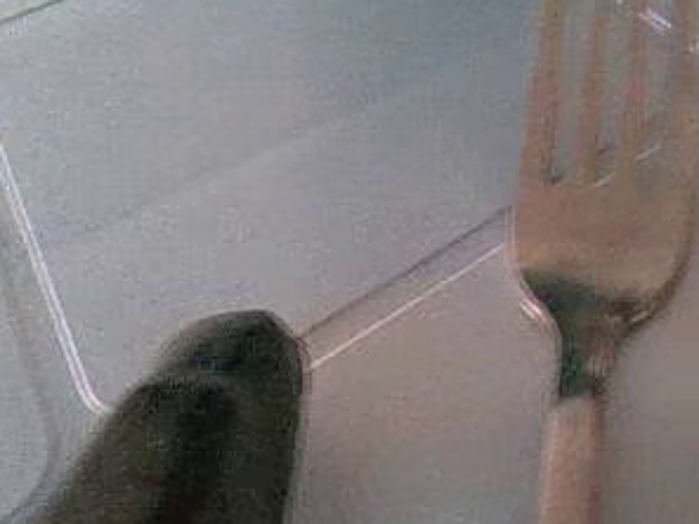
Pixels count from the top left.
Give the depth of the spot at pixel (10, 152) relative to the camera. Tell me briefly. Answer: Close to 6.0 inches.
State how much farther from the camera the spot at pixel (596, 46) is than the spot at pixel (187, 343). Answer in a sentence. Answer: I'd say 2.1 inches.
Tell me the depth offset from the spot at pixel (506, 447) to the spot at pixel (617, 131). Answer in a sentence. Answer: The spot at pixel (617, 131) is 1.2 inches farther back.
